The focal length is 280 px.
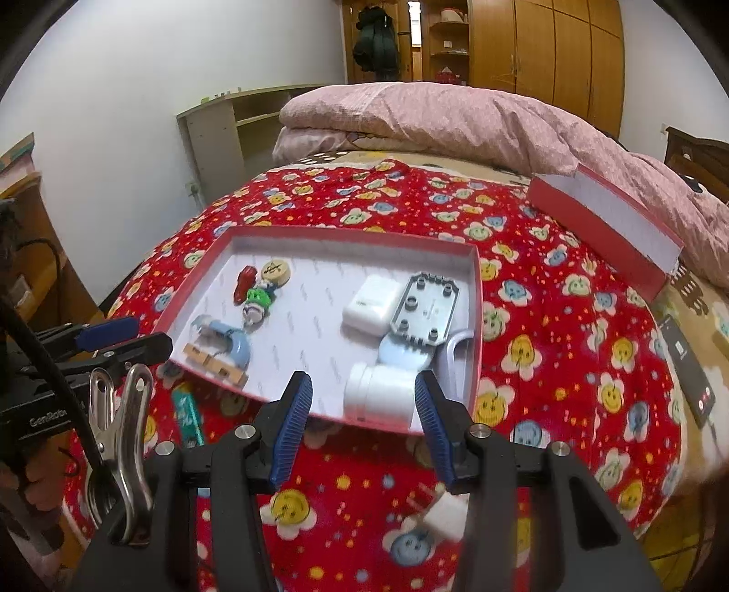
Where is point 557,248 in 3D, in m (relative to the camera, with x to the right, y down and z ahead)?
(0.246, -0.074, 0.292)

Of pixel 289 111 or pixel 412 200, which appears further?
pixel 289 111

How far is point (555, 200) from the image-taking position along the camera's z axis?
0.340m

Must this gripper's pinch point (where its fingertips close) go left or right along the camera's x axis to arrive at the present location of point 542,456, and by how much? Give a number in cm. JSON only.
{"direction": "right", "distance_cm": 5.3}

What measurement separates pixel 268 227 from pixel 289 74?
2.362 m

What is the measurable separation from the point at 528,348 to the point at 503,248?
147mm

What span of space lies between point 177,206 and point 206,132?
444 mm

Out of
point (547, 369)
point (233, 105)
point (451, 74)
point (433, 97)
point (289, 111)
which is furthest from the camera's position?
point (451, 74)

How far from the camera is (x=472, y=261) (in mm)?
250

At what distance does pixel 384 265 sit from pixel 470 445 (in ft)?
0.735

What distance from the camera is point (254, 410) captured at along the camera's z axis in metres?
0.199

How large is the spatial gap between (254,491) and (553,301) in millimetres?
278

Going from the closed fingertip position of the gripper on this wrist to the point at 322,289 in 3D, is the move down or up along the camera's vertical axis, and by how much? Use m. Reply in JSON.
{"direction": "up", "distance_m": 0.052}

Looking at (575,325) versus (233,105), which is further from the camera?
(233,105)

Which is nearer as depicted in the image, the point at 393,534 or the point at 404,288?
the point at 393,534

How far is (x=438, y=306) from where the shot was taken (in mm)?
221

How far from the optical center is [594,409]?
0.146m

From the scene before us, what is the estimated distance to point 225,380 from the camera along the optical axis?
0.203 meters

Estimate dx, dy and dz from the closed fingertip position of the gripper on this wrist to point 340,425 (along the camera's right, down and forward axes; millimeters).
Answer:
(-19, 50, 61)

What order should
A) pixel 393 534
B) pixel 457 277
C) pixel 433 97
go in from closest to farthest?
1. pixel 393 534
2. pixel 457 277
3. pixel 433 97

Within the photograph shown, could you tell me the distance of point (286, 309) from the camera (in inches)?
10.08

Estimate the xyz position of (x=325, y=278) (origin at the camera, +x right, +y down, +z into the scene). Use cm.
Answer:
(-4.0, -2.8, 27.6)

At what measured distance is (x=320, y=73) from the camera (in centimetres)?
205.3

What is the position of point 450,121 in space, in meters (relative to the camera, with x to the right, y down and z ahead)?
(0.227, -0.487, 0.600)

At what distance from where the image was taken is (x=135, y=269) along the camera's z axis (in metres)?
1.065

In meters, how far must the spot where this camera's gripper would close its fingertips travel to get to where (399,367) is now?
0.072

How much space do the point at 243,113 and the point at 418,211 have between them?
1.416 m
